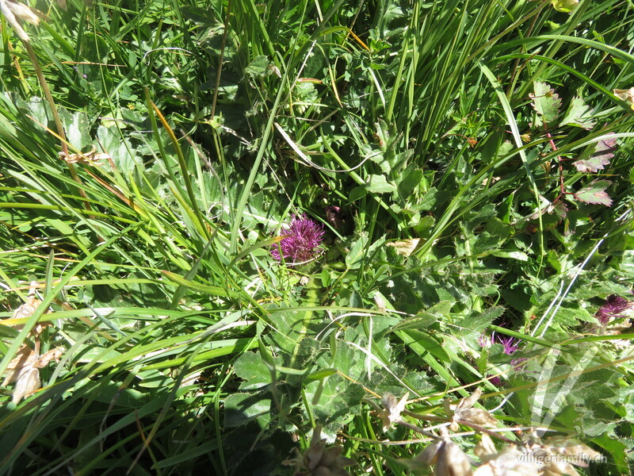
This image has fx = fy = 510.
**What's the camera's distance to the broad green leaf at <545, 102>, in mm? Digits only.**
226

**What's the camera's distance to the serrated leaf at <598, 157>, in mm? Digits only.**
228

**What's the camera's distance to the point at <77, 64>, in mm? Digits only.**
239

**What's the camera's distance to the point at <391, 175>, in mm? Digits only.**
234

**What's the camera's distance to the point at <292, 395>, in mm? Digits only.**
182

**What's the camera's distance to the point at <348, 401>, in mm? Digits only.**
179

